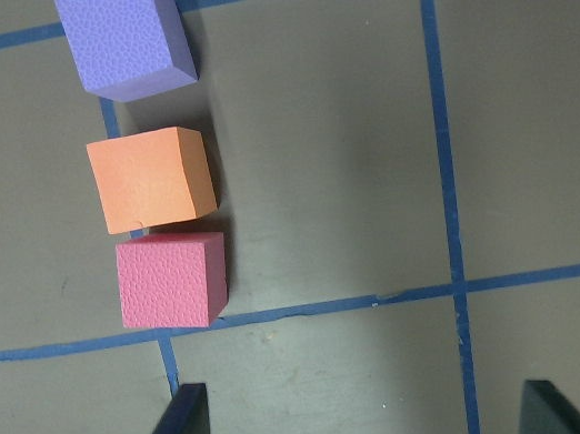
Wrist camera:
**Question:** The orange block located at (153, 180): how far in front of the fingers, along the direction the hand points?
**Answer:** roughly 19.0 cm

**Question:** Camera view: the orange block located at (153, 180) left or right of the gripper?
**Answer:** left

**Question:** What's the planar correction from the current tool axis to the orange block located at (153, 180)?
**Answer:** left: 12.8 cm; up: 5.5 cm

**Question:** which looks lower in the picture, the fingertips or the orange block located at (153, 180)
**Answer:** the fingertips

